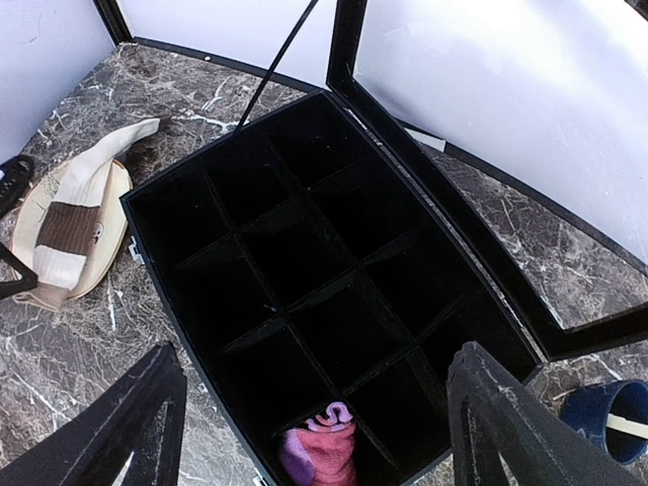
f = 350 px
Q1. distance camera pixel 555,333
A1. Around 9.4 inches.

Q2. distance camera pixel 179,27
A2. Around 18.5 inches.

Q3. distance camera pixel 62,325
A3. Around 12.9 inches.

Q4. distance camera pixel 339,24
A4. Around 10.7 inches.

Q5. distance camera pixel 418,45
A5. Around 12.5 inches.

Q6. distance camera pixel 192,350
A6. Around 9.9 inches.

